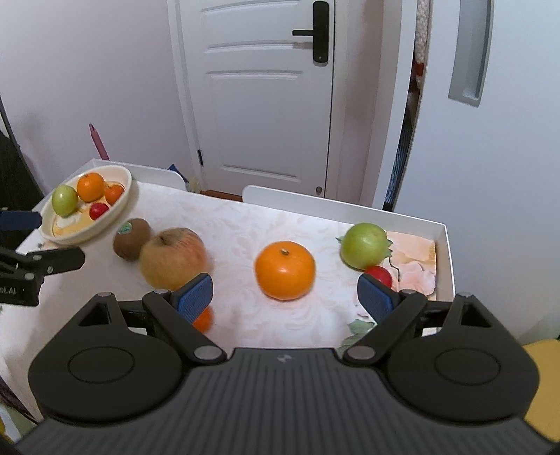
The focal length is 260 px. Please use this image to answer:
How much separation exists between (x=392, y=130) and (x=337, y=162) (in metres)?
0.97

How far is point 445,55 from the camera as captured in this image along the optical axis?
0.22 m

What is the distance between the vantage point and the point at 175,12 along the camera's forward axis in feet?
3.07

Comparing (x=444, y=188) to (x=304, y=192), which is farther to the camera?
(x=304, y=192)

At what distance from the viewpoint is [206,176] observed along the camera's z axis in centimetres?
162.2

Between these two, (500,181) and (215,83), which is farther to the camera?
(215,83)

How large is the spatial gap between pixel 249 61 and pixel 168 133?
589 millimetres

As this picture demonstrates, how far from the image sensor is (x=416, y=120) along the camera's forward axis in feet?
0.95

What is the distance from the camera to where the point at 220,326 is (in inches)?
9.36

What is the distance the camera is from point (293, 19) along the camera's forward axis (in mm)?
865

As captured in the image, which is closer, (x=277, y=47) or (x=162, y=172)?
(x=162, y=172)

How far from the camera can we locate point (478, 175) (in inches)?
11.66

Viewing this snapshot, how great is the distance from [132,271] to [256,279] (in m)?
0.17

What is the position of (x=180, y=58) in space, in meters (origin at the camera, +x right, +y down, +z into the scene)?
(-0.538, -0.824, 1.111)

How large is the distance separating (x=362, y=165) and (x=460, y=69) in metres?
1.02

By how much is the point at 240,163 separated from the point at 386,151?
3.992 feet

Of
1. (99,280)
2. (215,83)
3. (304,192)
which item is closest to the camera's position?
(99,280)

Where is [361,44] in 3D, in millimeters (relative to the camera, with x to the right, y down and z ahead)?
(314, -691, 855)

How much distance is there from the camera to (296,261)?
24.2 cm

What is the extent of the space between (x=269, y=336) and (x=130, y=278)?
0.611 feet

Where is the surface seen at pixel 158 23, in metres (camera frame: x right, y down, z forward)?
(-0.617, -0.953, 0.920)

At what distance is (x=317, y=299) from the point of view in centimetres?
26.1

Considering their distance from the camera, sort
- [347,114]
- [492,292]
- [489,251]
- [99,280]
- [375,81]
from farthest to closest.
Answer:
[347,114] > [375,81] > [492,292] > [489,251] > [99,280]
